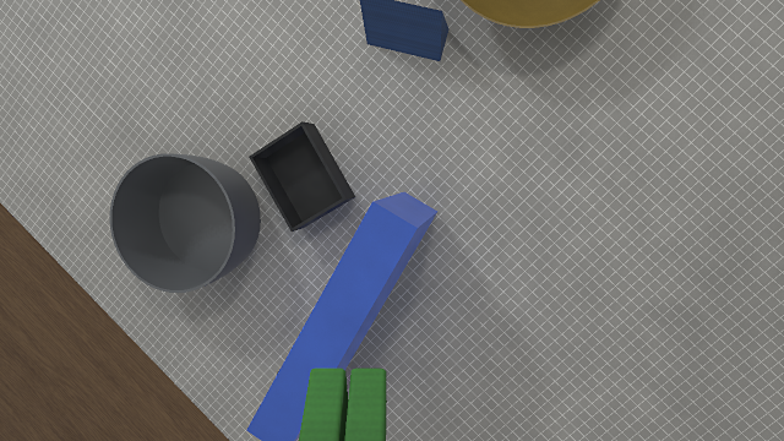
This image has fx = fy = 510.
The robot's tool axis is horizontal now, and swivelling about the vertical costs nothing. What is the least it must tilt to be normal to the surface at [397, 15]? Approximately 27°
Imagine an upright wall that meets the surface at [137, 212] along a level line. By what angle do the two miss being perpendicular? Approximately 85°
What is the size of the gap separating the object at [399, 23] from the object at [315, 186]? Approximately 87 mm
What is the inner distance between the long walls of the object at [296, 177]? Approximately 55 mm
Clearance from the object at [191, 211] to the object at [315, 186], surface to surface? Approximately 22 mm
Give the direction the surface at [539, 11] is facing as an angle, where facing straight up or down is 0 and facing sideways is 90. Approximately 48°
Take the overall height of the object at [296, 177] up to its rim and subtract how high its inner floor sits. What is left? Approximately 28 mm
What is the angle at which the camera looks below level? Approximately 77°
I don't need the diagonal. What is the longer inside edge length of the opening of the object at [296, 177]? Approximately 74 mm
